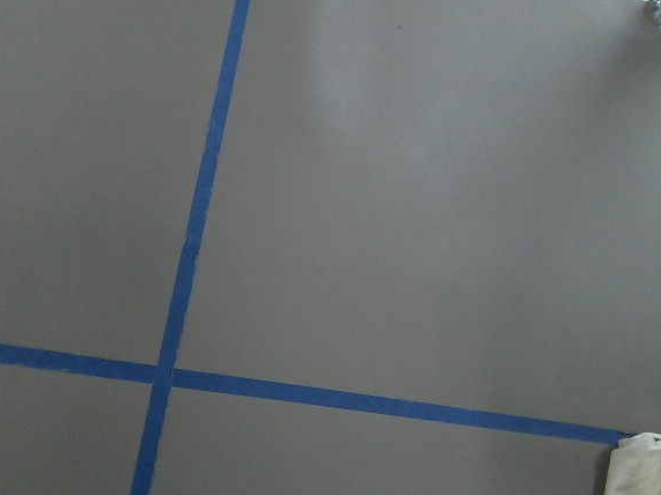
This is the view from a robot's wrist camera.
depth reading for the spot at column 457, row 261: 14.4 inches
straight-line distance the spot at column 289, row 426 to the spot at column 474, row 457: 4.6 inches
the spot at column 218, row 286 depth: 12.5 inches
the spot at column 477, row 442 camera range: 13.0 inches
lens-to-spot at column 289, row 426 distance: 11.9 inches
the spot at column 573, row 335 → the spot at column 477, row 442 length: 4.2 inches
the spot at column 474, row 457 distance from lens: 12.8 inches
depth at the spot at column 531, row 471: 13.1 inches
